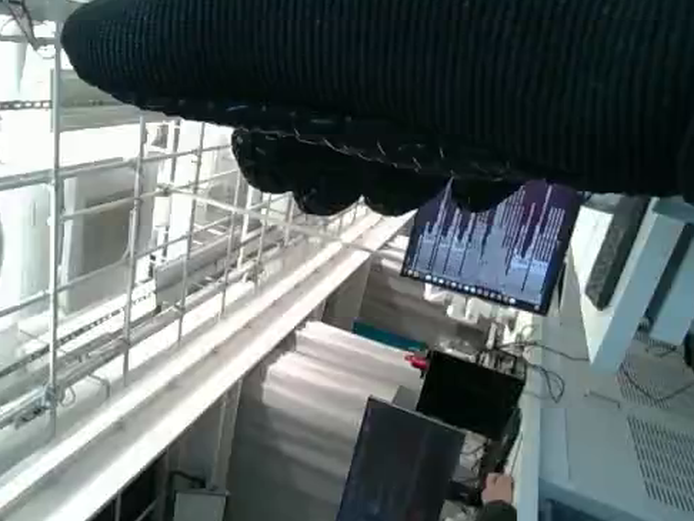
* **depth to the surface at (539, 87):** 6 cm
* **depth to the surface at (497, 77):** 6 cm
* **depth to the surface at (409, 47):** 6 cm
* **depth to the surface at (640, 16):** 6 cm
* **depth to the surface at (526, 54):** 6 cm
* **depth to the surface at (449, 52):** 6 cm
